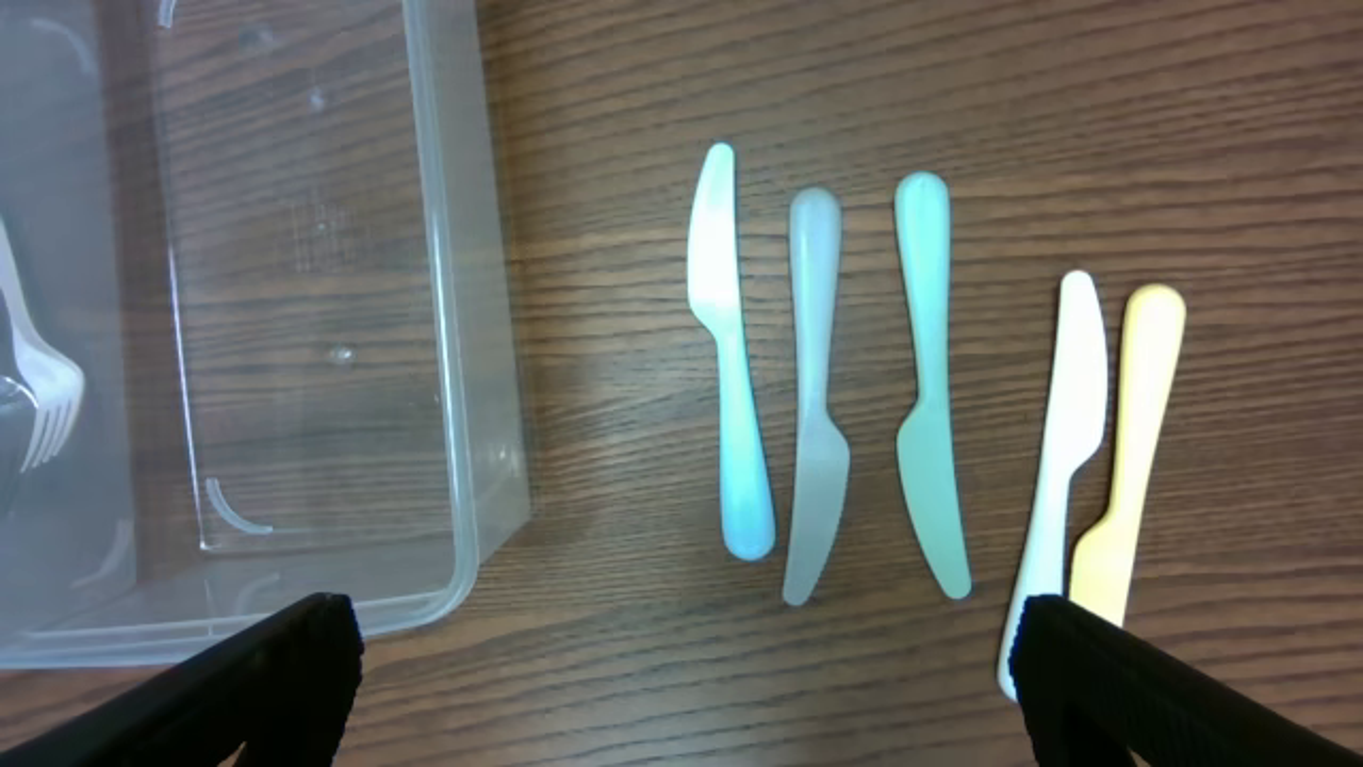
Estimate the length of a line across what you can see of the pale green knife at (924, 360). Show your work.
Actual span ≈ 17.0 cm
Opposite edges: (914, 173), (937, 579)
Apparent span = √((937 − 914)² + (579 − 173)²) = 407 px
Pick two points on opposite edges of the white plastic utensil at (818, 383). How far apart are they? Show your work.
Actual span ≈ 16.6 cm
Opposite edges: (815, 583), (822, 191)
Apparent span = √((822 − 815)² + (583 − 191)²) = 392 px
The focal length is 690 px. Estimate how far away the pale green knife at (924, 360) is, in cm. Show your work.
Depth = focal length × actual span ÷ apparent span = 690 × 17.0 ÷ 407 = 28.8 cm
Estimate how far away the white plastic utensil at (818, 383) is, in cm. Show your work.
Depth = focal length × actual span ÷ apparent span = 690 × 16.6 ÷ 392 = 29.2 cm
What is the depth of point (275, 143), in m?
0.322
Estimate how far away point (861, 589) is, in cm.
29.0
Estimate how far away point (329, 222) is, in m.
0.318
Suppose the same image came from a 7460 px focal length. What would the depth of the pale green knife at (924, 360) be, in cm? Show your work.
Depth = focal length × actual span ÷ apparent span = 7460 × 17.0 ÷ 407 = 311.6 cm
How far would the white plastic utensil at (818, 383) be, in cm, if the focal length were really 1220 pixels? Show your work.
Depth = focal length × actual span ÷ apparent span = 1220 × 16.6 ÷ 392 = 51.7 cm
